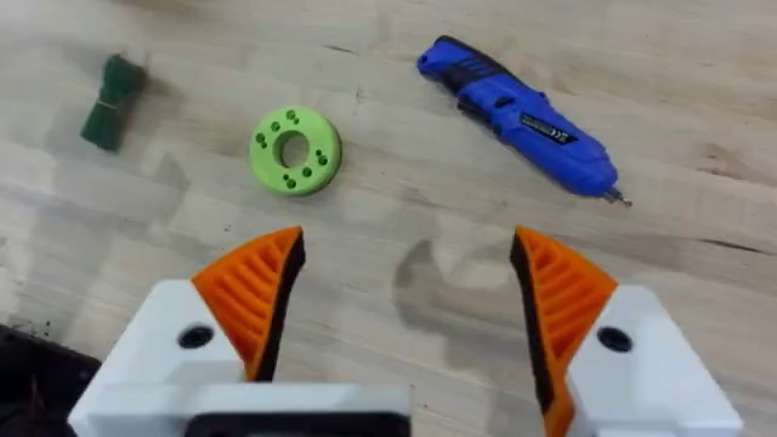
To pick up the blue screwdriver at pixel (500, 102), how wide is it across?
5.0 cm
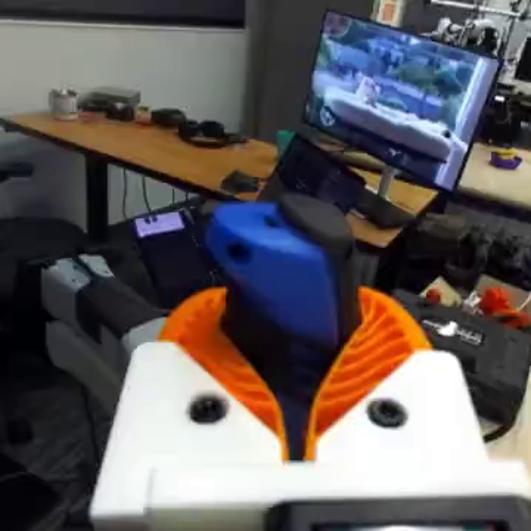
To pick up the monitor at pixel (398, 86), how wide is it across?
35.0 cm
